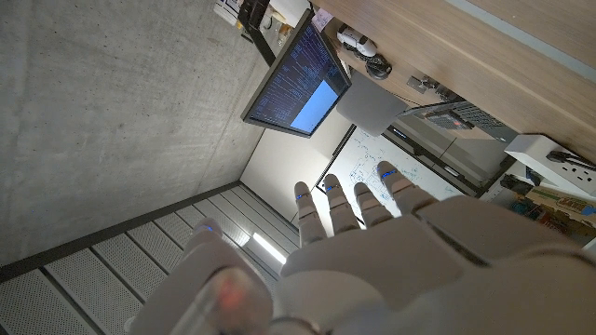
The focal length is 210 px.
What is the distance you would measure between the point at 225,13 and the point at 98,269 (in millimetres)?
1455

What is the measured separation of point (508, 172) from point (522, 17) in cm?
219.0

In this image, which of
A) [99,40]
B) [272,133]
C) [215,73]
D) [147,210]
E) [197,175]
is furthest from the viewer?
[272,133]

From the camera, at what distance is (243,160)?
2.58 meters

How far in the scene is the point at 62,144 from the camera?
0.91 meters

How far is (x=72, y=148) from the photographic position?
945mm

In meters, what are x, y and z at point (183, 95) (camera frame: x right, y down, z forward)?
(-0.718, -0.473, 1.288)

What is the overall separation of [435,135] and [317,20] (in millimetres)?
1770

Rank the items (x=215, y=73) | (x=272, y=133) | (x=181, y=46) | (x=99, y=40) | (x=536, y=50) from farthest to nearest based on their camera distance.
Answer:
(x=272, y=133) → (x=215, y=73) → (x=181, y=46) → (x=99, y=40) → (x=536, y=50)

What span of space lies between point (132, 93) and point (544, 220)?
2784 mm

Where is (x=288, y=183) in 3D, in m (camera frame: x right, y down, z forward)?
(-0.137, 0.070, 2.605)

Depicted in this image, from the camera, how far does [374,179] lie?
6.655 ft

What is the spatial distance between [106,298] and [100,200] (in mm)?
504

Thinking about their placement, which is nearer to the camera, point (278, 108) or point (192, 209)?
point (278, 108)

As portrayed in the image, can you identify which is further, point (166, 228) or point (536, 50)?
point (166, 228)

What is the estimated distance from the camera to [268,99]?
0.72 metres

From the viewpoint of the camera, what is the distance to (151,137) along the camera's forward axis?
49.81 inches

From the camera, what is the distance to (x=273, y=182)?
267.0 cm

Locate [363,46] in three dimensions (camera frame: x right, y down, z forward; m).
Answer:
(0.229, -0.430, 0.733)

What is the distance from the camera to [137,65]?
0.97 metres

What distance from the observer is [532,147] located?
0.43 meters

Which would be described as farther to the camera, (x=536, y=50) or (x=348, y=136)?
(x=348, y=136)

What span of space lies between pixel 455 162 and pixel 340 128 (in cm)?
110.5
